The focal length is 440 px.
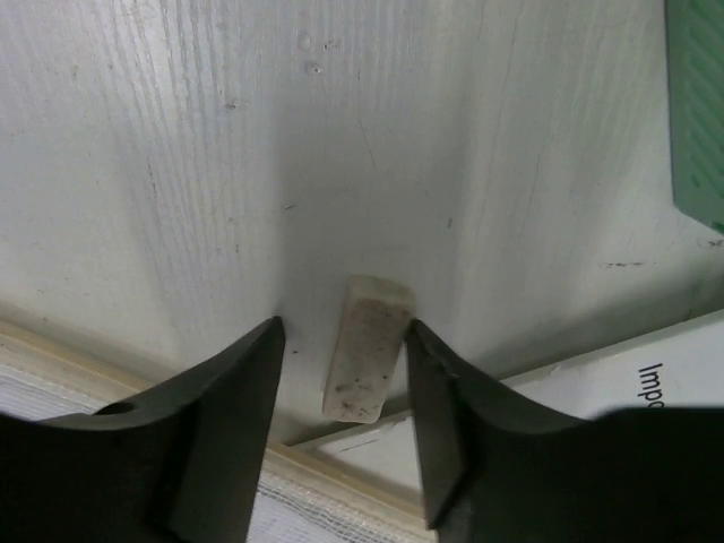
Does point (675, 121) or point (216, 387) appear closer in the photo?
point (216, 387)

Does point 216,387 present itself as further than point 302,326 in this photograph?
No

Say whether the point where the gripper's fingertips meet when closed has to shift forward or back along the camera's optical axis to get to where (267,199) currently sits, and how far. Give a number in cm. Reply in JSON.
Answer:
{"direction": "back", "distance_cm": 2.5}

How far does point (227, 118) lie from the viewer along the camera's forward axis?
0.370 ft

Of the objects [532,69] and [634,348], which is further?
[634,348]

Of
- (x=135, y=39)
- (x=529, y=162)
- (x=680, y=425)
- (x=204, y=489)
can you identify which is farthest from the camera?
(x=529, y=162)

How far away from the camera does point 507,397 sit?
0.270 ft

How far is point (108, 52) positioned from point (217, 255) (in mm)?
57

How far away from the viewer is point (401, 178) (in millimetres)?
123

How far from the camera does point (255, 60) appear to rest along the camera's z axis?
10.6 cm

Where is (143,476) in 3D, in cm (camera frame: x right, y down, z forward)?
(-2.8, 2.5, 5.6)

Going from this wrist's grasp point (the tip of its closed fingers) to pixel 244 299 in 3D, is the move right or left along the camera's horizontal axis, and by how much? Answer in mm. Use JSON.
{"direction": "left", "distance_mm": 31}

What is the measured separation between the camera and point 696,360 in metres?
0.141

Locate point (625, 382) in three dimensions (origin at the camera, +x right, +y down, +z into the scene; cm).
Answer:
(8.8, 3.5, 14.7)

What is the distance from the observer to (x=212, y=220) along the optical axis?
0.127m

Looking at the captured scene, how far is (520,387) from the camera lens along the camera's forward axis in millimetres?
149

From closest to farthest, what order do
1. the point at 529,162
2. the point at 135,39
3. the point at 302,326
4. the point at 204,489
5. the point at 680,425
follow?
the point at 680,425 < the point at 204,489 < the point at 135,39 < the point at 529,162 < the point at 302,326

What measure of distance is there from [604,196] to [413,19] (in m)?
0.074

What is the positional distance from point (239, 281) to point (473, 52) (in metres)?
0.091

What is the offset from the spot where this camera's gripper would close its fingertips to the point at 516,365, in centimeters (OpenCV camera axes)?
(6.2, 1.5, 1.2)

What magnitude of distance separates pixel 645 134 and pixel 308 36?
93 millimetres

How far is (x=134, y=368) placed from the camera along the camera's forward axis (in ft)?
0.501

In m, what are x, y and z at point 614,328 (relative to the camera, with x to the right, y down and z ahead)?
(0.089, 0.018, 0.154)

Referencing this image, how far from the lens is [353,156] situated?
4.72 inches

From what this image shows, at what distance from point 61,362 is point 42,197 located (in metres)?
0.055

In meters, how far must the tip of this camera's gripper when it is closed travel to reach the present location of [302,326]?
0.014

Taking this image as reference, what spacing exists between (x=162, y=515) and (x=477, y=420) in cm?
4.9
